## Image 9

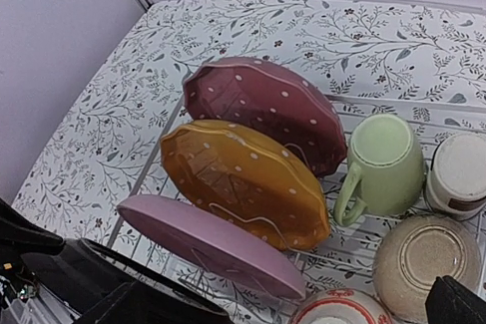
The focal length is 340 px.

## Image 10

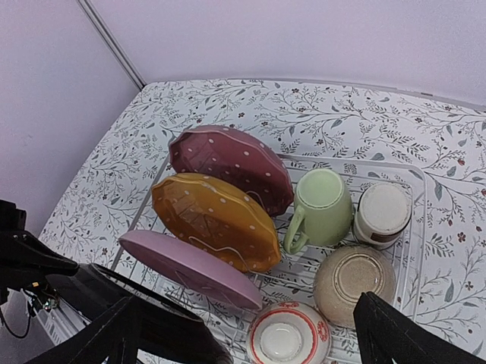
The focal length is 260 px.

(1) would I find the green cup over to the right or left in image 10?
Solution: Right.
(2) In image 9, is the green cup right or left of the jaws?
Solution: Right.
